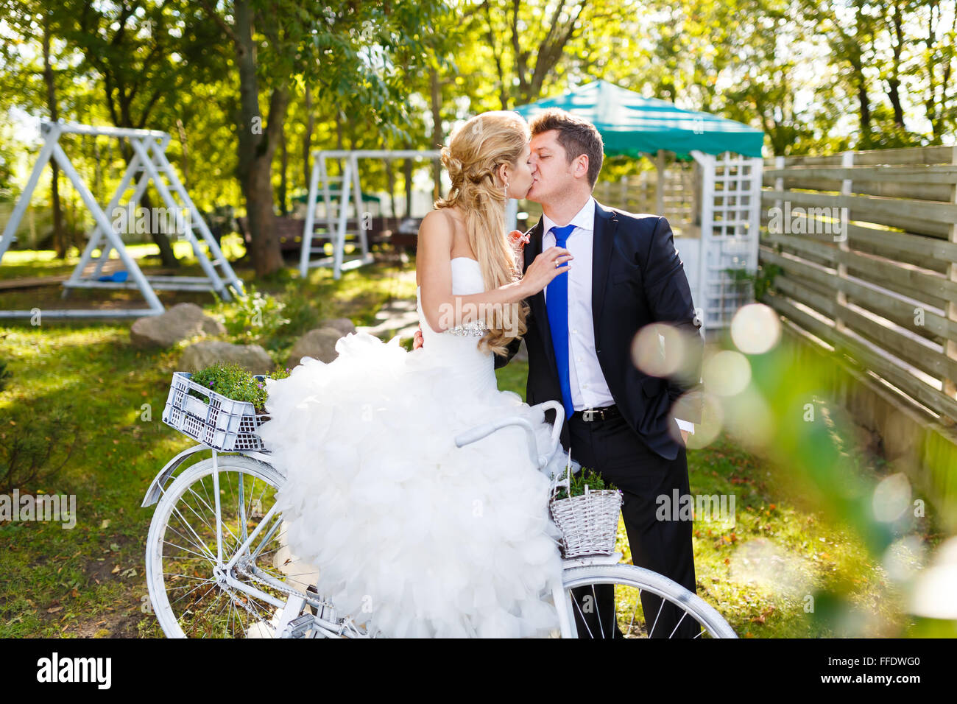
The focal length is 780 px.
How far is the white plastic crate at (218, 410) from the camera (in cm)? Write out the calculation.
Endpoints: (167, 399), (263, 445)
Physical size ≈ 39.0 cm
Size in pixels = √((263 − 167)² + (445 − 399)²) = 106 px
Distance from the camera = focal length × physical size ÷ size in pixels = 780 × 39.0 ÷ 106 = 287.0 cm
